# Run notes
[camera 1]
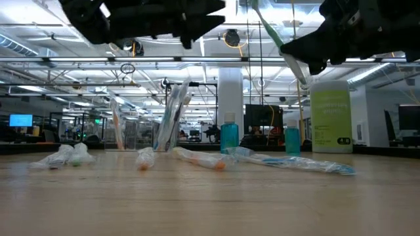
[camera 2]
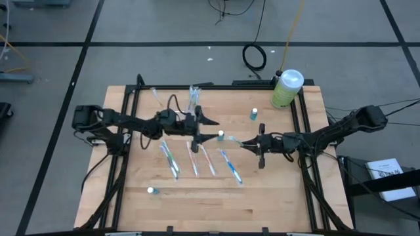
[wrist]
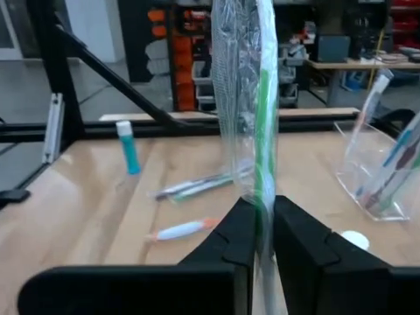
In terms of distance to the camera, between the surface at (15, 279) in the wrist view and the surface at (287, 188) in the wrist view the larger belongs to the surface at (287, 188) in the wrist view.
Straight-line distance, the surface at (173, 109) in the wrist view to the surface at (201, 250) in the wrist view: 277.9 cm.
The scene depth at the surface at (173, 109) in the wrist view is 278.0 cm.
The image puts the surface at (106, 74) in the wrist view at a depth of 60.5 cm.
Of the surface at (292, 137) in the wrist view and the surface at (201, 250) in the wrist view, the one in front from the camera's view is the surface at (201, 250) in the wrist view.
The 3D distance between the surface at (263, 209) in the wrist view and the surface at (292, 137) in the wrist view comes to 57.4 cm.
